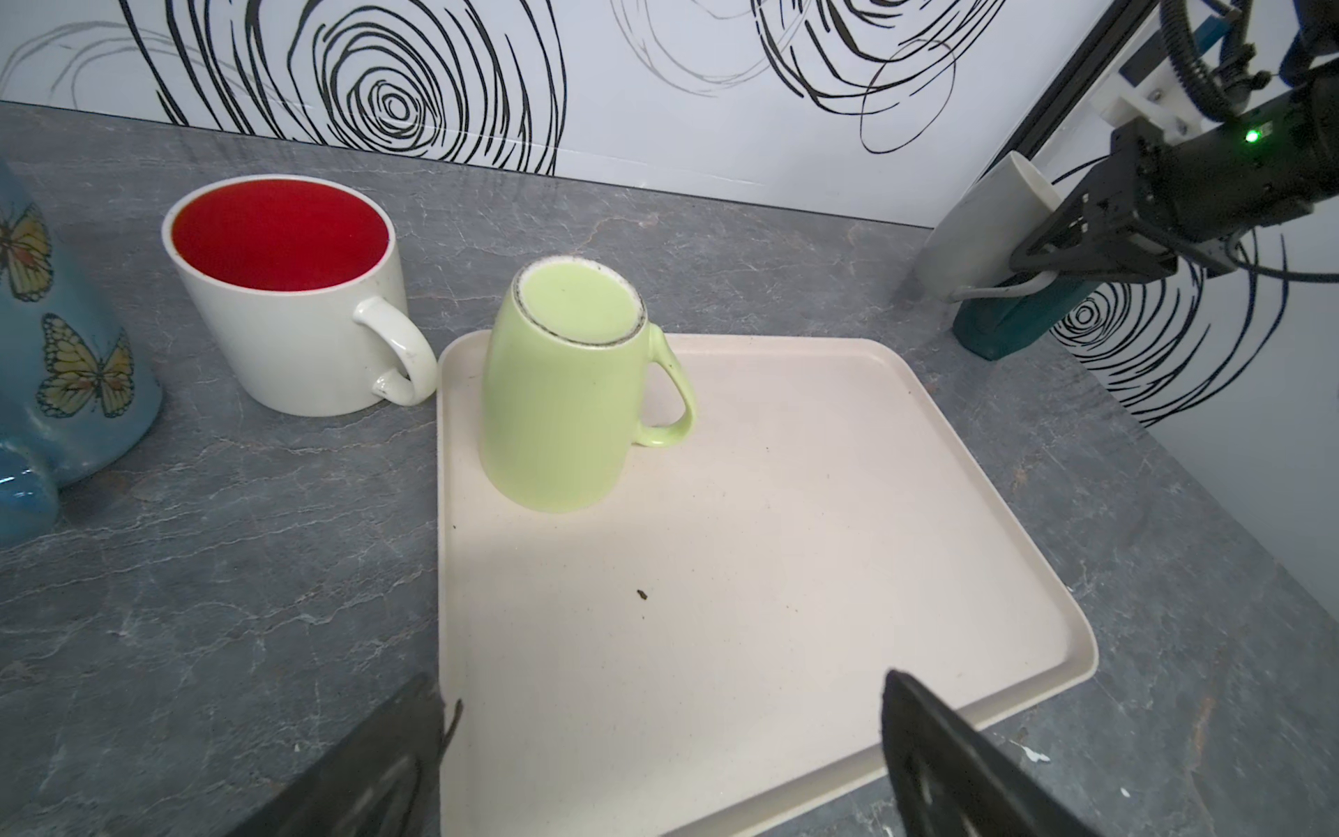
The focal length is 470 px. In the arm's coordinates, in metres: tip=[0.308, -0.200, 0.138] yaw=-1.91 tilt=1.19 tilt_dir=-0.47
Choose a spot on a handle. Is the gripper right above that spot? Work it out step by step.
Handle: at (379, 315)
Spot straight below the gripper: (570, 768)
Gap right in the image ≈ -0.116 m
Gap up in the image ≈ 0.151 m
Image right, in the arm's axes = (cos(yaw), sin(yaw)) = (cos(-1.91), sin(-1.91)) = (-0.333, -0.943)
Image up, in the arm's axes = (-sin(yaw), cos(yaw)) = (0.943, -0.333)
Move = gap right × image right + gap up × image up = -0.116 × (-0.333, -0.943) + 0.151 × (0.943, -0.333) = (0.181, 0.059) m
Goal = tip + move = (0.308, -0.200) + (0.181, 0.059) = (0.489, -0.141) m
Distance to move = √(0.181² + 0.059²) = 0.190 m
Lined up (within 0.02 m)? 0.190 ≥ 0.02, so no
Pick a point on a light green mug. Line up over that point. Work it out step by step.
Light green mug: at (574, 344)
Spot straight below the gripper: (570, 768)
Gap right in the image ≈ -0.029 m
Gap up in the image ≈ 0.118 m
Image right, in the arm's axes = (cos(yaw), sin(yaw)) = (cos(-1.91), sin(-1.91)) = (-0.333, -0.943)
Image up, in the arm's axes = (-sin(yaw), cos(yaw)) = (0.943, -0.333)
Move = gap right × image right + gap up × image up = -0.029 × (-0.333, -0.943) + 0.118 × (0.943, -0.333) = (0.121, -0.012) m
Goal = tip + move = (0.308, -0.200) + (0.121, -0.012) = (0.429, -0.212) m
Distance to move = √(0.121² + (-0.012)²) = 0.122 m
Lined up before moving (within 0.02 m)? 0.122 ≥ 0.02, so no
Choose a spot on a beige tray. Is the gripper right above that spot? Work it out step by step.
Beige tray: at (825, 550)
Spot straight below the gripper: (570, 768)
Gap right in the image ≈ 0.145 m
Gap up in the image ≈ 0.108 m
Image right, in the arm's axes = (cos(yaw), sin(yaw)) = (cos(-1.91), sin(-1.91)) = (-0.333, -0.943)
Image up, in the arm's axes = (-sin(yaw), cos(yaw)) = (0.943, -0.333)
Move = gap right × image right + gap up × image up = 0.145 × (-0.333, -0.943) + 0.108 × (0.943, -0.333) = (0.054, -0.173) m
Goal = tip + move = (0.308, -0.200) + (0.054, -0.173) = (0.362, -0.373) m
Distance to move = √(0.054² + (-0.173)²) = 0.181 m
Lined up (within 0.02 m)? 0.181 ≥ 0.02, so no
